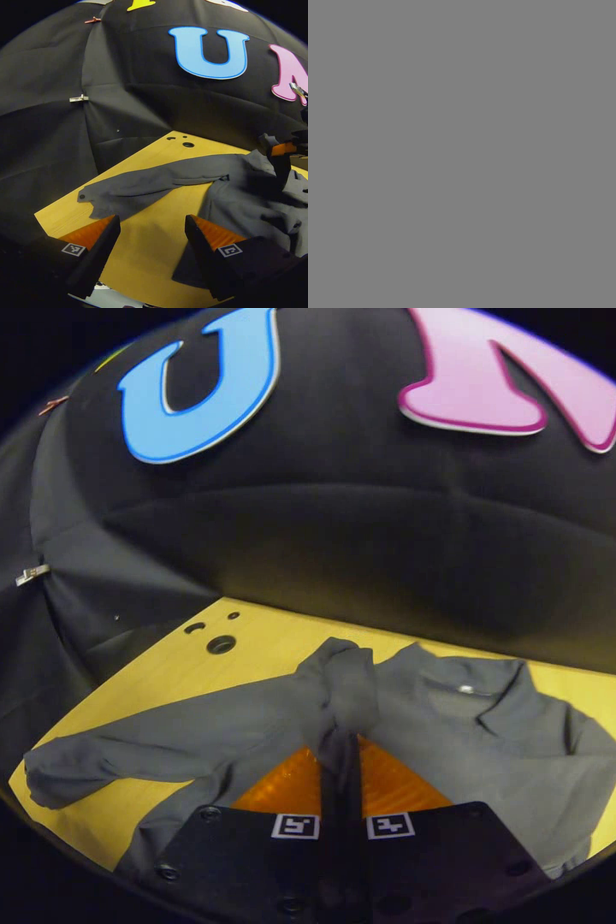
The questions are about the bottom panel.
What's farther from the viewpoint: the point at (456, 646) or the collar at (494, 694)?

The point at (456, 646).

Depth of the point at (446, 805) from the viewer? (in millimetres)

68 mm.

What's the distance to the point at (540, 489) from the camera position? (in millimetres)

142 mm.

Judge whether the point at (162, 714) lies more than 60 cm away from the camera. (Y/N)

N.

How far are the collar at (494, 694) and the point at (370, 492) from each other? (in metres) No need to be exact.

0.30 m.

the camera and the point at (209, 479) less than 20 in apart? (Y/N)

Y.

